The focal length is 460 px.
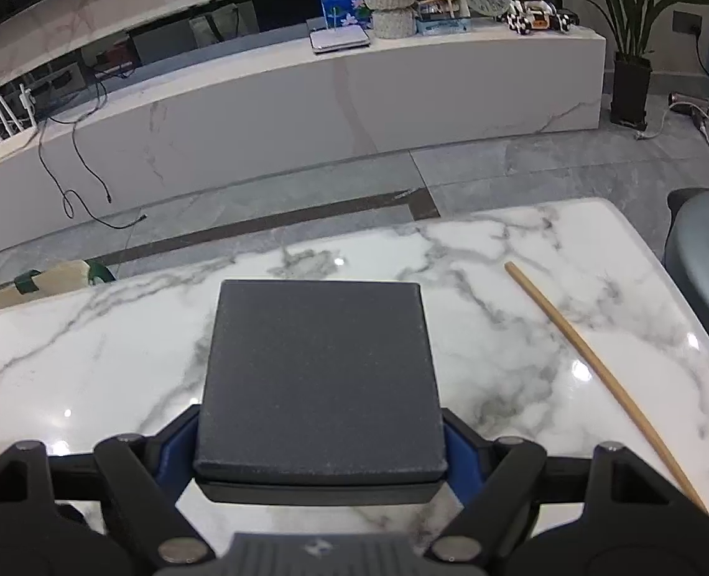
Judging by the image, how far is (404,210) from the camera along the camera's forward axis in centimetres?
108.1

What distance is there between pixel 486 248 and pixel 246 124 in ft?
3.226

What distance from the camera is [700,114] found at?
1288 mm

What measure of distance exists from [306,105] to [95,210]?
0.707 m

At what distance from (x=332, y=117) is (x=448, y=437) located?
1175mm

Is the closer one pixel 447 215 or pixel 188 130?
pixel 447 215

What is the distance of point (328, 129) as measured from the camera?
1203 mm

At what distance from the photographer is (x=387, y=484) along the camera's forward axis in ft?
0.360

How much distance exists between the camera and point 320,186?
3.950 feet

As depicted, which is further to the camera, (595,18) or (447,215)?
(595,18)

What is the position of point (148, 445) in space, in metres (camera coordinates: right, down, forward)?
(-0.046, 0.036, 0.094)

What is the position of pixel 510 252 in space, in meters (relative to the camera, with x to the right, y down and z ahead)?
(0.119, -0.027, 0.340)

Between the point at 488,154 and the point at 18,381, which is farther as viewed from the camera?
the point at 488,154

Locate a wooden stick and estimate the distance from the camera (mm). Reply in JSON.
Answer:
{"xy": [604, 371], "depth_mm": 252}

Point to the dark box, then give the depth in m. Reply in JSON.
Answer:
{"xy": [322, 377], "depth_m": 0.125}

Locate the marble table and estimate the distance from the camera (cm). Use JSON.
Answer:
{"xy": [542, 326], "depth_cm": 28.7}

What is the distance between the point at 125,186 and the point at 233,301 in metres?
1.276

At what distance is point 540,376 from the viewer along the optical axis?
0.261m

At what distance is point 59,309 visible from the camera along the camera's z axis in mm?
366

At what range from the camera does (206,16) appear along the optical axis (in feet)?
3.928
